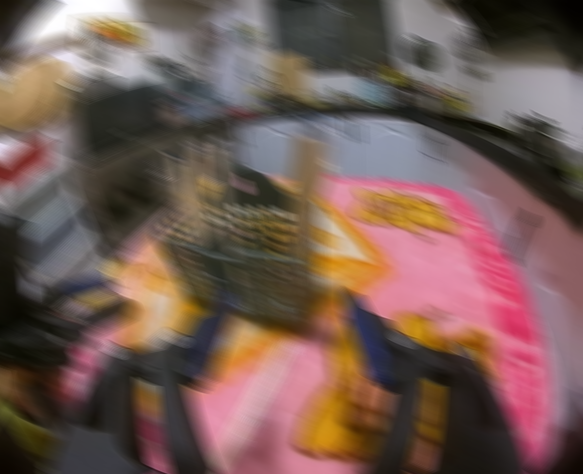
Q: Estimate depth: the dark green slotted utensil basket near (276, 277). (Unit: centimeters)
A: 20.6 cm.
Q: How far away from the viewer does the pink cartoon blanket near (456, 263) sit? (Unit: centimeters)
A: 28.9 cm.
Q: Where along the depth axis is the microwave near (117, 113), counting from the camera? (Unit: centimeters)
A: 60.0 cm.
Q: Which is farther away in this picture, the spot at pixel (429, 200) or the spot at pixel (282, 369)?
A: The spot at pixel (429, 200).
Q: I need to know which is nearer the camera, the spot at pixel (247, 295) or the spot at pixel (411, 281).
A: The spot at pixel (247, 295).
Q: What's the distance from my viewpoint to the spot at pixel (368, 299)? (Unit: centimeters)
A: 26.7 cm.
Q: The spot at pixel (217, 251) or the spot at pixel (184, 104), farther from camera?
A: The spot at pixel (184, 104).
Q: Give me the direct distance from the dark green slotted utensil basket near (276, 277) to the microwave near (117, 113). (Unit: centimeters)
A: 97.4 cm.
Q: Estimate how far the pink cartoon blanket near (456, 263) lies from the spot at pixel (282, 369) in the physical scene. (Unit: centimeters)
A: 30.7 cm.
